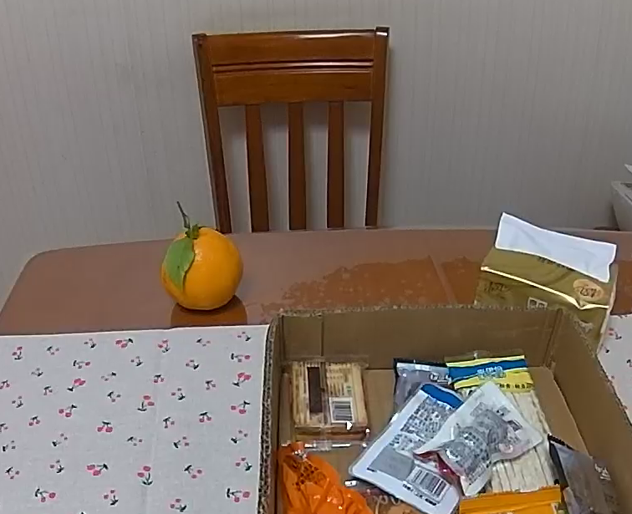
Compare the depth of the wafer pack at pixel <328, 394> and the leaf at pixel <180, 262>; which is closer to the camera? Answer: the wafer pack
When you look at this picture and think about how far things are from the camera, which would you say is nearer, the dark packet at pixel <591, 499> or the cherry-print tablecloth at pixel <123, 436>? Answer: the dark packet
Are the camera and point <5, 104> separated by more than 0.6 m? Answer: yes
